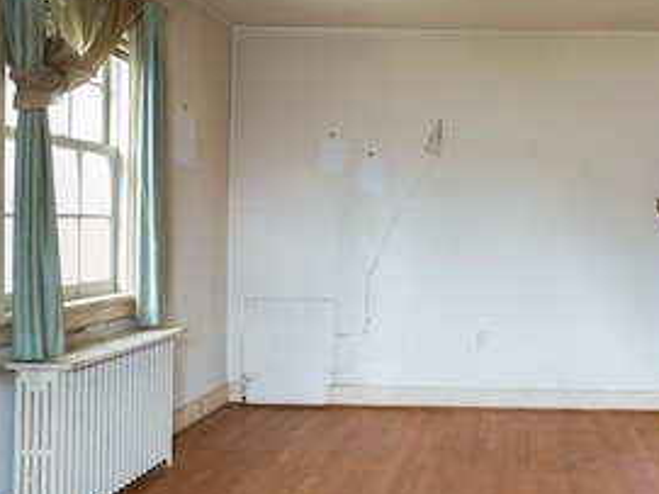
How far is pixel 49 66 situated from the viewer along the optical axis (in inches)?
119

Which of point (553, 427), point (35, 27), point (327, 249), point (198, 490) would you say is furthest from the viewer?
point (327, 249)

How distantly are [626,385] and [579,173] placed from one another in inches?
57.5

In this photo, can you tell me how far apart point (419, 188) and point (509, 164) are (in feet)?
2.08

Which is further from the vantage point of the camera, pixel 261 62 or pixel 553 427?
pixel 261 62

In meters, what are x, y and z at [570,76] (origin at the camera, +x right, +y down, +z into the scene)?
(1.62, -1.15, 4.46)

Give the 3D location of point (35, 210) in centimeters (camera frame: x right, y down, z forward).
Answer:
(-104, -15, 294)

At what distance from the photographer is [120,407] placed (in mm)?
3435

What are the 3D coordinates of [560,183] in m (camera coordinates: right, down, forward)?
(1.56, -0.43, 4.51)

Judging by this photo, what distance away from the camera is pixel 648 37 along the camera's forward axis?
4.30m

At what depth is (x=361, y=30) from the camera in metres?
4.82

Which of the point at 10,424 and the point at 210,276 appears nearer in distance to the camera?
the point at 10,424

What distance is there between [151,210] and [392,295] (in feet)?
5.65

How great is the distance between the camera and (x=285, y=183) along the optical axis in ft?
16.4

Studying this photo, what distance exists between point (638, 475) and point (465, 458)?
90 centimetres

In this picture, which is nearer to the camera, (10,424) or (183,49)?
(10,424)

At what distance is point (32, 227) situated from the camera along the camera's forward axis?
2932mm

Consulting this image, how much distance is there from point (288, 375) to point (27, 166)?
2525mm

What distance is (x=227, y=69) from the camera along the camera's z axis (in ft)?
16.4

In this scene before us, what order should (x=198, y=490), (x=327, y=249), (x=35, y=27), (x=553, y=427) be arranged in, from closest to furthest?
(x=35, y=27) < (x=198, y=490) < (x=553, y=427) < (x=327, y=249)

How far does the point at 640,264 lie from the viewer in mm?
4389

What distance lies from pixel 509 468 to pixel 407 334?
1.46 metres

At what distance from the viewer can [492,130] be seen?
182 inches
